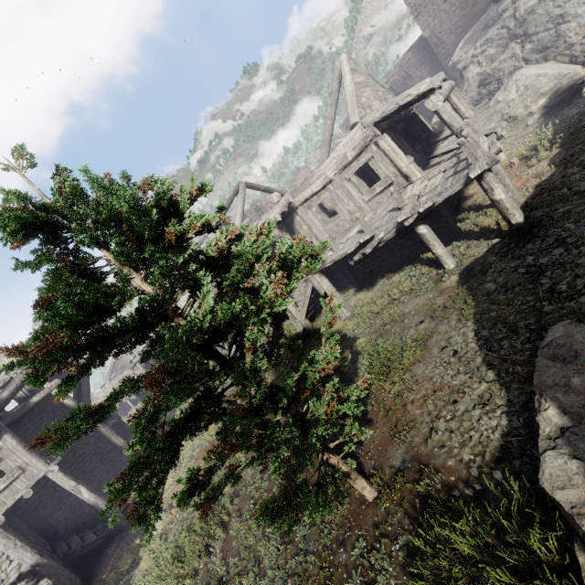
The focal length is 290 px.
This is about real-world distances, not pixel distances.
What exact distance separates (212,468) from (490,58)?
78.6 ft

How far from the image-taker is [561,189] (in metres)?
8.77

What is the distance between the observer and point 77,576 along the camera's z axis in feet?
38.1

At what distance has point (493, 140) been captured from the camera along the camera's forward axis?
913cm

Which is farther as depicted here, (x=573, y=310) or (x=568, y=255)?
(x=568, y=255)

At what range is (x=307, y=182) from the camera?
43.2 feet

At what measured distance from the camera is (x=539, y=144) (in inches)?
452

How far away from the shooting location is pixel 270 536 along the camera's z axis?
22.6 ft

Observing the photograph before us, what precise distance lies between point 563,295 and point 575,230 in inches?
91.3

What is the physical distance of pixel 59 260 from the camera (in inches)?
149

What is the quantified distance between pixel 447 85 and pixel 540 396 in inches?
506

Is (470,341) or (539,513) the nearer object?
(539,513)

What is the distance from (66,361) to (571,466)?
622cm

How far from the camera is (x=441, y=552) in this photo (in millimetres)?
4125

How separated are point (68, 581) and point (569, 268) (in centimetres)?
1945

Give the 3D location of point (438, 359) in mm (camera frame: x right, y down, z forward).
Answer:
(3621, 1669, 7266)

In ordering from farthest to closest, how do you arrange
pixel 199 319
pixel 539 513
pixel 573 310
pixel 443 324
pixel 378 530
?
1. pixel 443 324
2. pixel 573 310
3. pixel 378 530
4. pixel 539 513
5. pixel 199 319

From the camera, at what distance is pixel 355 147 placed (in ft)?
37.3

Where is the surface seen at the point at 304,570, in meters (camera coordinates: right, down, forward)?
(0.24, 5.39, 5.66)

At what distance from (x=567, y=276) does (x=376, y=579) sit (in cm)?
696

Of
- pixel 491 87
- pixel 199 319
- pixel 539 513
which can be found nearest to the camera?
pixel 199 319

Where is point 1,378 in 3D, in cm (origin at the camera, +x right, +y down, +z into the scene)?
(-1408, 418, 1415)

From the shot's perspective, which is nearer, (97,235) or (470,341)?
(97,235)
